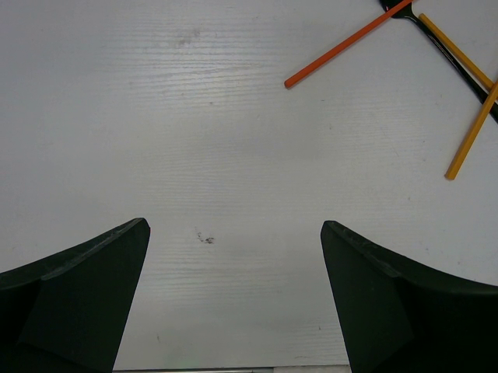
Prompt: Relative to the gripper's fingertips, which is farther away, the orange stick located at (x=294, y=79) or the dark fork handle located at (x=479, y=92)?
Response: dark fork handle

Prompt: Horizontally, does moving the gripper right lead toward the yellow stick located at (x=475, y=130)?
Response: yes

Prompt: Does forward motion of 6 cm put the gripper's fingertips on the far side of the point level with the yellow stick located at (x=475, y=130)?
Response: no

